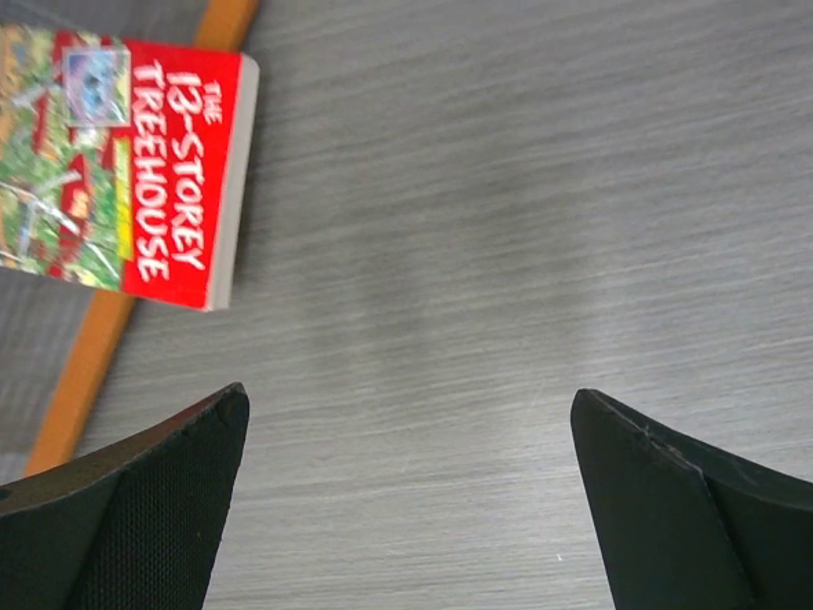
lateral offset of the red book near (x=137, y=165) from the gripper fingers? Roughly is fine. 0.15 metres left
